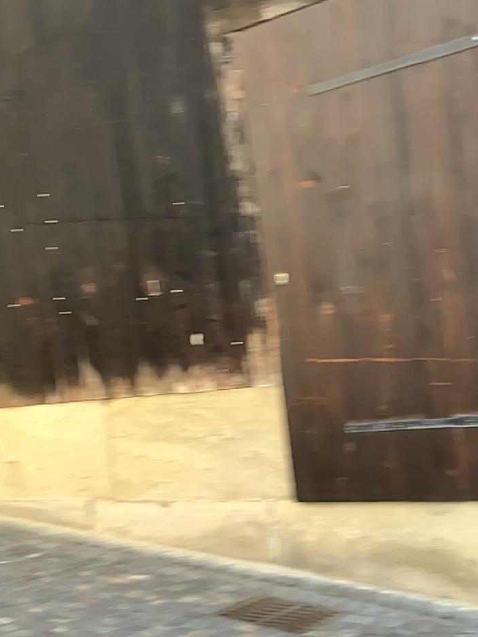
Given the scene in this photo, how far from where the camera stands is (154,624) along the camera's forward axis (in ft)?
15.5

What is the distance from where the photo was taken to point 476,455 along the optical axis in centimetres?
477

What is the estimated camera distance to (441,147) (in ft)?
15.8

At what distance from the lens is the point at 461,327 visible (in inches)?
188

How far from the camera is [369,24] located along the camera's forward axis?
5016 millimetres

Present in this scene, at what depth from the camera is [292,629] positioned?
464 centimetres
